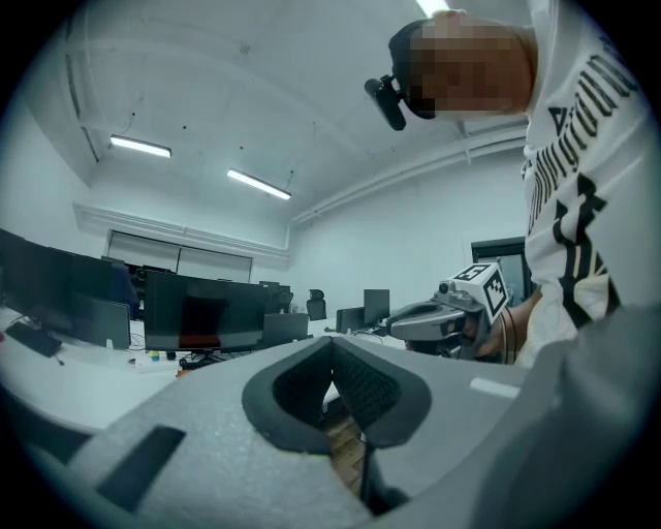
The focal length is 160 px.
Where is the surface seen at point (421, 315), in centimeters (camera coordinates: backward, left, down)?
(-19.5, -12.6, 7.5)

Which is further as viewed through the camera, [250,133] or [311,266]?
[311,266]

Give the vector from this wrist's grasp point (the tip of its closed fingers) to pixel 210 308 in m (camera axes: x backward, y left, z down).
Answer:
(-0.537, 0.613, 0.179)

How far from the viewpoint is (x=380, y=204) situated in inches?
105.48

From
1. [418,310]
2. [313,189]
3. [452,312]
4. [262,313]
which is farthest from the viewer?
[313,189]

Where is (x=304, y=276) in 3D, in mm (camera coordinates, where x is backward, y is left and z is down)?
(-3862, 688, 362)

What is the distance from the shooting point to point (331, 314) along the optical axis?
3.080 metres

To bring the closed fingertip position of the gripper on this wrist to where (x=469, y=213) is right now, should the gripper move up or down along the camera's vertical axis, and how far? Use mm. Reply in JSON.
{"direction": "up", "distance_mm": 702}

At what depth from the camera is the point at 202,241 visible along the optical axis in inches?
113.98

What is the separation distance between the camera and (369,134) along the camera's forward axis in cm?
200.4

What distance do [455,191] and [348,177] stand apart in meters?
2.031

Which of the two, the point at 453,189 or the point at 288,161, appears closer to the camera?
the point at 453,189

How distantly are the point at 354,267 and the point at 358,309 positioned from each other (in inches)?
50.60

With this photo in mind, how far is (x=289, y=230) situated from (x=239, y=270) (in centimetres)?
173.7

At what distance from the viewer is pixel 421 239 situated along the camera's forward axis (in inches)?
82.32

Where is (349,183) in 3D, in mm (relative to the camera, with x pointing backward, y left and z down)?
(-3196, -394, -1725)

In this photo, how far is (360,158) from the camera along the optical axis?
7.905 ft

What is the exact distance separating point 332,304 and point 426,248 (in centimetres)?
201.7

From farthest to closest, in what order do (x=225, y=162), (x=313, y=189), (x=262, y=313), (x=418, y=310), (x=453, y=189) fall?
(x=313, y=189) → (x=225, y=162) → (x=453, y=189) → (x=262, y=313) → (x=418, y=310)

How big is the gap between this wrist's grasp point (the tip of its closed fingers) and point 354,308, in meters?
1.611

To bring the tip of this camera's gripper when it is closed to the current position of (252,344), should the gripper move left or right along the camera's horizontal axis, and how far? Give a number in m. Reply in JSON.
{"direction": "left", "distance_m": 0.468}

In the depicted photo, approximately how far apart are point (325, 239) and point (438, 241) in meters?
2.292

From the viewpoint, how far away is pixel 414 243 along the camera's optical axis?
2163mm

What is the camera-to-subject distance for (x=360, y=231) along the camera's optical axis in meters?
2.891

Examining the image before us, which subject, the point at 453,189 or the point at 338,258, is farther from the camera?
the point at 338,258

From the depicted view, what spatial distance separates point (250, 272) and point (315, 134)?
3.521m

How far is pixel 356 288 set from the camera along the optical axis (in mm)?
2760
